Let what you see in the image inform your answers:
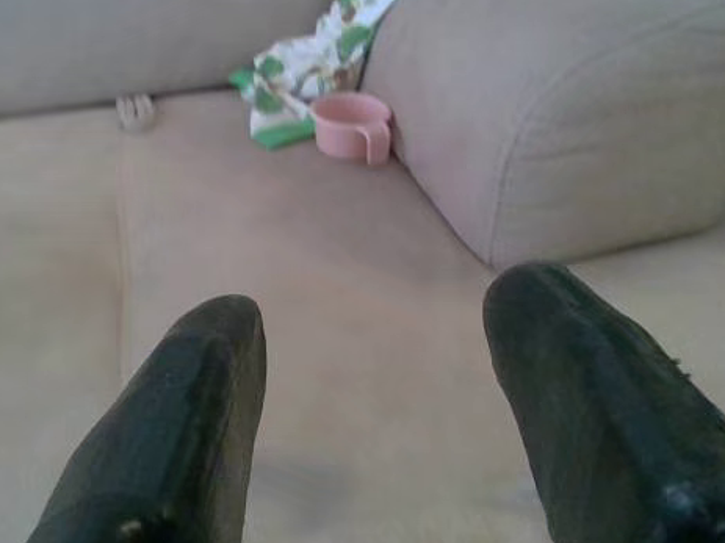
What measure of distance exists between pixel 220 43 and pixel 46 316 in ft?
1.419

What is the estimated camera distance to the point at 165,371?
7.1 centimetres

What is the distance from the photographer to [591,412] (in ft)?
0.237

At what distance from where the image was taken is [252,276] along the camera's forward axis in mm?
474

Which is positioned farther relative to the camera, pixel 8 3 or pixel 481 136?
pixel 8 3

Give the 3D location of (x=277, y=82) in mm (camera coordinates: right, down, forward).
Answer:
(-97, -214, 702)

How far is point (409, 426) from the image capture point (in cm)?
37.2

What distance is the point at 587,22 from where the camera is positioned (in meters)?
0.428

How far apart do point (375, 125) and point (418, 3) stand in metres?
0.126

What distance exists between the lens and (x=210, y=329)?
0.078 meters

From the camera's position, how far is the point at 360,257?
1.603 ft

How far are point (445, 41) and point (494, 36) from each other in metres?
0.063

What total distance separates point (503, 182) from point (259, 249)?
0.192m

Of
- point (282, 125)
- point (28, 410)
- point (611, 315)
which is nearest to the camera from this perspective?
point (611, 315)

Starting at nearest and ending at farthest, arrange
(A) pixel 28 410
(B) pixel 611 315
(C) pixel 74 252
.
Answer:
(B) pixel 611 315 → (A) pixel 28 410 → (C) pixel 74 252

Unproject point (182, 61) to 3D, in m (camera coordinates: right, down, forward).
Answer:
(-0.218, -0.253, 0.739)

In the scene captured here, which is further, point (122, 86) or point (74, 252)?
point (122, 86)

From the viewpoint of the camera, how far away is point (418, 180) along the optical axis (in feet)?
1.844

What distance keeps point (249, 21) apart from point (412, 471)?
1.929 ft

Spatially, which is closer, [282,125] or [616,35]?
[616,35]

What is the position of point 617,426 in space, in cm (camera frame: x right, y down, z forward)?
(2.6, 1.6, 6.8)

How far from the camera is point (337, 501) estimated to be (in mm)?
334

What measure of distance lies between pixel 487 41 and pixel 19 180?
17.94 inches
